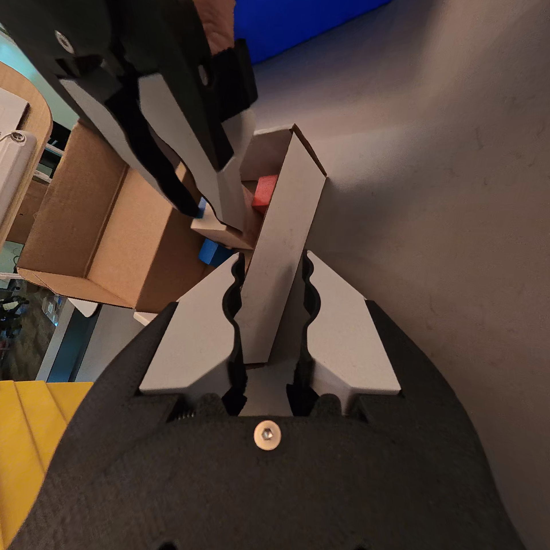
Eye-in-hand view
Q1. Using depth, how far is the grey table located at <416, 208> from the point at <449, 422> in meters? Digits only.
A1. 0.120

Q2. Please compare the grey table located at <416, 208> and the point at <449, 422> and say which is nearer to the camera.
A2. point at <449, 422>

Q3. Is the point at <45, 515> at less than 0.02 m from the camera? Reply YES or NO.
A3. NO

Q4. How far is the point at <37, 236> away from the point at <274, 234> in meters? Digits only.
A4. 0.232

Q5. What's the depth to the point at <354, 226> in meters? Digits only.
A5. 0.158

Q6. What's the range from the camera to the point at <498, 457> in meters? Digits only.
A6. 0.097

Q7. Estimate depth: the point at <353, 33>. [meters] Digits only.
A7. 0.203

